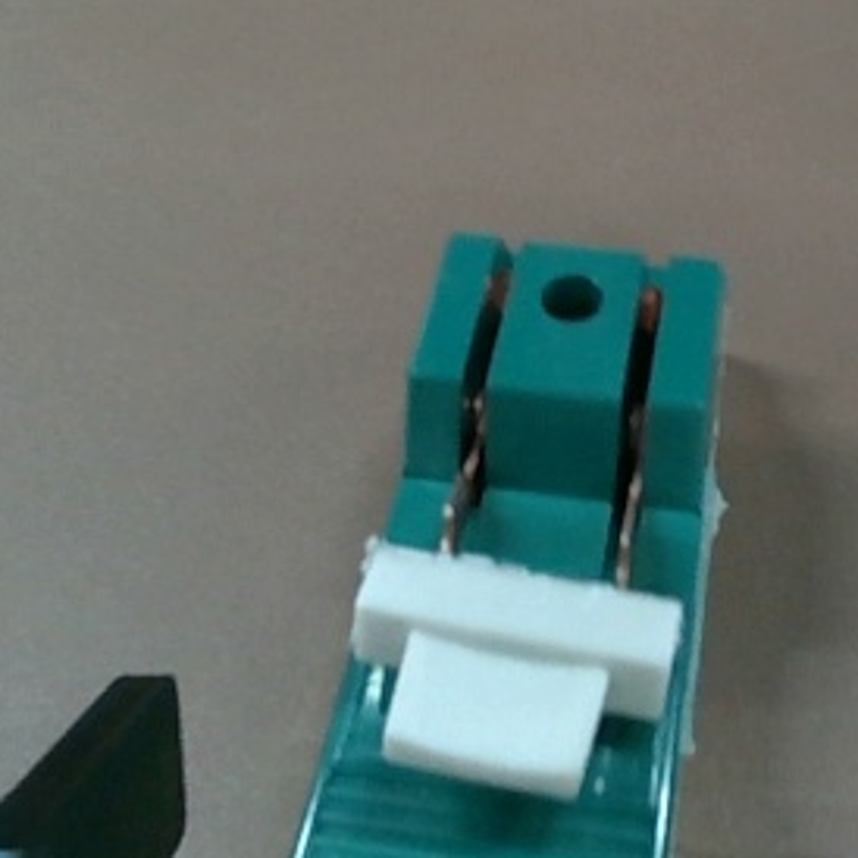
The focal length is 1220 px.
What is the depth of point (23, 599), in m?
0.19
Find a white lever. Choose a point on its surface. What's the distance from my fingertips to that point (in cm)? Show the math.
Where the fingertips would meet: at (538, 751), depth ~ 16.4 cm
White lever: at (505, 659), depth ~ 13.7 cm
Ahead = object depth - fingertip depth = 13.7 - 16.4 = -2.7 cm
Right of the fingertips ~ -0.2 cm
Down from the fingertips ~ -2.1 cm
Total distance = sqrt(ahead**2 + right**2 + down**2) = sqrt((-2.7)**2 + (-0.2)**2 + (-2.1)**2) = 3.4 cm
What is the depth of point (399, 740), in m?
0.13
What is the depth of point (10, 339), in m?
0.23
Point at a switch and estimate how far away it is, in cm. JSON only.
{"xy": [546, 408], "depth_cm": 16.0}
